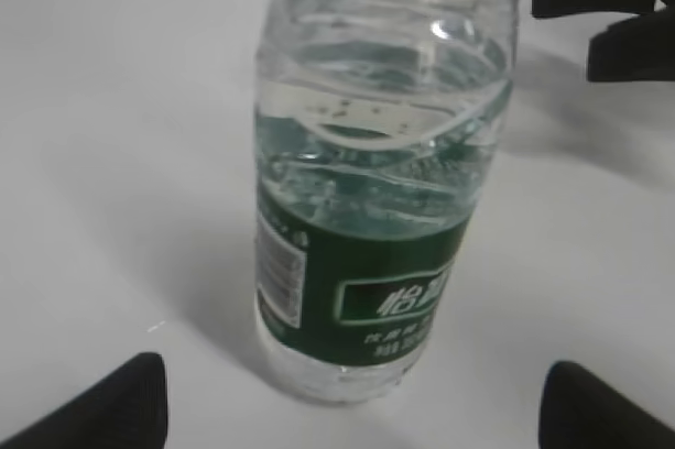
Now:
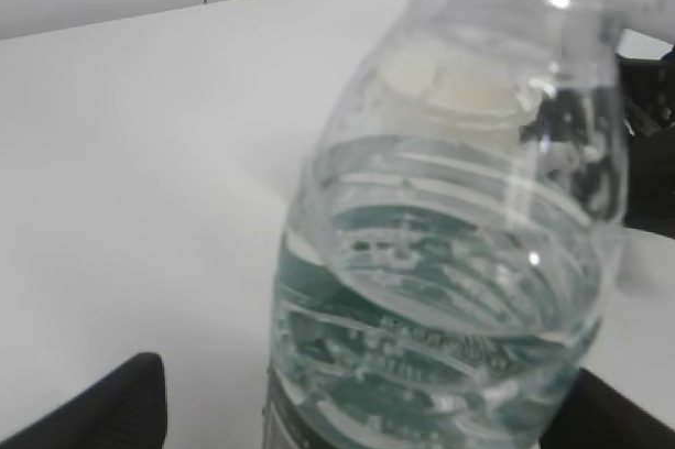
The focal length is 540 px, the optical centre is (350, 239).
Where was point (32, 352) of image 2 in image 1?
[64, 224]
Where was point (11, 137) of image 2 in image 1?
[26, 57]
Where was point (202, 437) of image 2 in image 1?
[211, 284]
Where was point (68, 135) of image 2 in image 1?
[77, 55]
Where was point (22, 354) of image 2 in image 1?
[55, 226]
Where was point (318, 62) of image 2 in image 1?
out of view
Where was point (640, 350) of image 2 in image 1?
[593, 221]
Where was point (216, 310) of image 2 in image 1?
[218, 194]
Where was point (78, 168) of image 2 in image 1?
[89, 83]
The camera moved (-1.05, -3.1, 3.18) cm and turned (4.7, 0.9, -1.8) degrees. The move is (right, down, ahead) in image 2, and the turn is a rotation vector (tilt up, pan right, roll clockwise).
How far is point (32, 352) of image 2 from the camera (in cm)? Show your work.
In image 1: (64, 224)
Lens distortion: small
With the camera's turn undone = (64, 224) rotated by (-4.7, -0.9, 1.8) degrees = (53, 259)
Shift in y = 259 - 352 = -93 px
Pixels from centre = 259 - 239 = 20 px
Depth = (focal length × move down - pixels from centre × move ahead) / shift = (540 × (-3.1) - 20 × 3.18) / (-93) = (-1674 - 63.6) / (-93) = -1737.6 / (-93) = 18.7 cm
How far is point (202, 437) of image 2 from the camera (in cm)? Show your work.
In image 1: (211, 284)
Lens distortion: small
With the camera's turn undone = (211, 284) rotated by (-4.7, -0.9, 1.8) degrees = (198, 325)
Shift in y = 325 - 437 = -112 px
Pixels from centre = 325 - 239 = 86 px
Depth = (focal length × move down - pixels from centre × move ahead) / shift = (540 × (-3.1) - 86 × 3.18) / (-112) = (-1674 - 273.48) / (-112) = -1947.48 / (-112) = 17.4 cm
